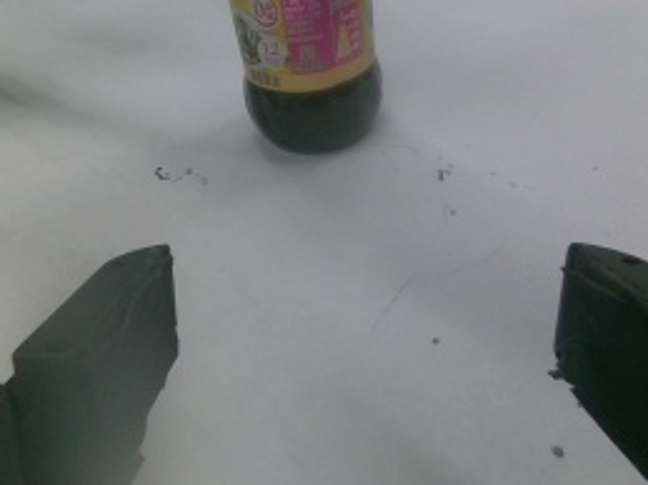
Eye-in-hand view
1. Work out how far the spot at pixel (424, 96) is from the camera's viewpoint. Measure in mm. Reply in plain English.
The camera sees the spot at pixel (424, 96) at a depth of 283 millimetres.
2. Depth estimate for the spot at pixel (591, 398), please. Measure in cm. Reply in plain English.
Along the camera's viewing axis, the spot at pixel (591, 398) is 8.7 centimetres out.
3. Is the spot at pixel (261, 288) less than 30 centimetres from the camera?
Yes
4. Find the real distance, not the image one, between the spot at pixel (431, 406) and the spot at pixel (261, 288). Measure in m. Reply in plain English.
A string stretched from the spot at pixel (431, 406) to the spot at pixel (261, 288) would measure 0.074 metres.
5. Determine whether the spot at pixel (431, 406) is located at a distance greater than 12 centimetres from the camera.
Yes
